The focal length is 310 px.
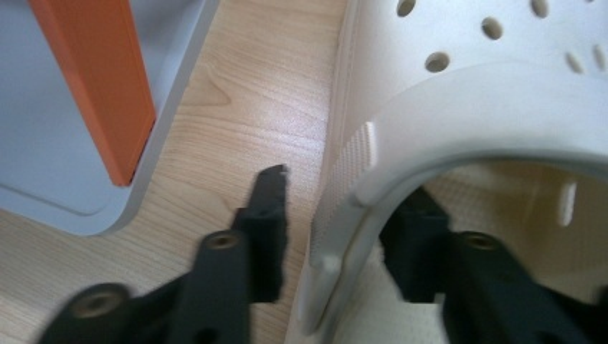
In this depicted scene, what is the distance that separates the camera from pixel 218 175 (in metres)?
0.16

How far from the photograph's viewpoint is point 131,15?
118 millimetres

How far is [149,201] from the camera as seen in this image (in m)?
0.16

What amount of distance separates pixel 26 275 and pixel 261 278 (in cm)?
16.0

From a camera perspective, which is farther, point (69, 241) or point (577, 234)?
point (69, 241)

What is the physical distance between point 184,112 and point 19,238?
10.9cm

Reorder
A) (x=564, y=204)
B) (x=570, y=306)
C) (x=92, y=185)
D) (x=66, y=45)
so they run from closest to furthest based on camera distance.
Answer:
(x=570, y=306) → (x=66, y=45) → (x=564, y=204) → (x=92, y=185)

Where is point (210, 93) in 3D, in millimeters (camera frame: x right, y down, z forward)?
(-49, -41, 163)

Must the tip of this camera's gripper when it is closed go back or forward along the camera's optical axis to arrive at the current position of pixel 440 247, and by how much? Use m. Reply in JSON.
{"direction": "back", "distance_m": 0.038}

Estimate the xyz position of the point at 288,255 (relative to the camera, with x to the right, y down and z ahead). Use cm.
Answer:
(-0.7, 4.1, 15.3)

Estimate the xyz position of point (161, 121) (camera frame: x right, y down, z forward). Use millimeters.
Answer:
(-72, -26, 158)

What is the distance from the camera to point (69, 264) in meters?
0.16

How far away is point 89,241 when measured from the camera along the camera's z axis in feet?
0.53

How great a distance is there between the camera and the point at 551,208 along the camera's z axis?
0.409ft

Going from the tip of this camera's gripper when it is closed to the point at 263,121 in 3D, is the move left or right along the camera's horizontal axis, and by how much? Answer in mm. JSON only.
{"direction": "left", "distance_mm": 30}

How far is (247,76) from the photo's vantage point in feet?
0.54

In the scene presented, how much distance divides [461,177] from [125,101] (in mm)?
149

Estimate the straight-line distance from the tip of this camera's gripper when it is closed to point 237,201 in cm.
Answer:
6.2

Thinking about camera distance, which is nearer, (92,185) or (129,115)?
(129,115)

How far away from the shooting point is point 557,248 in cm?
11.6

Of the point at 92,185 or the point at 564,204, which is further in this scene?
the point at 92,185

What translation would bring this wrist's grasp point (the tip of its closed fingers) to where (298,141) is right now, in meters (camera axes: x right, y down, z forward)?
(-0.011, -0.022, 0.046)

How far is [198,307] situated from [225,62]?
140 mm

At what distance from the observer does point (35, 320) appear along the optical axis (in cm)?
15.9

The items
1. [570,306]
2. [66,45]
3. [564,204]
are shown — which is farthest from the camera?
[564,204]

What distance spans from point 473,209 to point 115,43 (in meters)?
0.16
